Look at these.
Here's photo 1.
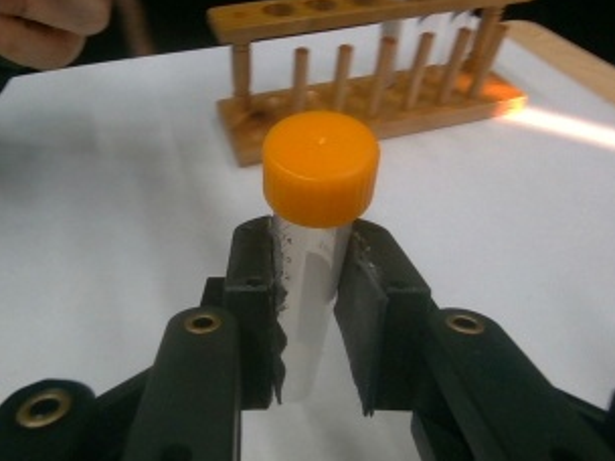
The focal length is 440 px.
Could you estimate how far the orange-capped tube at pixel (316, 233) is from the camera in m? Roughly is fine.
0.07 m.
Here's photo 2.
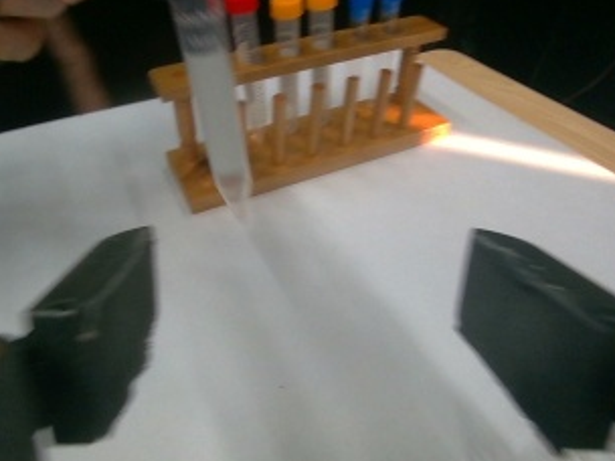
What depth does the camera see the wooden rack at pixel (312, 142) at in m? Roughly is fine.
0.34 m.
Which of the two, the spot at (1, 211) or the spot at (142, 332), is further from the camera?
The spot at (1, 211).
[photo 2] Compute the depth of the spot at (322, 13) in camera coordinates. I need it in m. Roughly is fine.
0.32 m.
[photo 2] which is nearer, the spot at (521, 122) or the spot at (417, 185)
The spot at (417, 185).
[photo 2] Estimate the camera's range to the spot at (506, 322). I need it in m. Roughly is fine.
0.08 m.
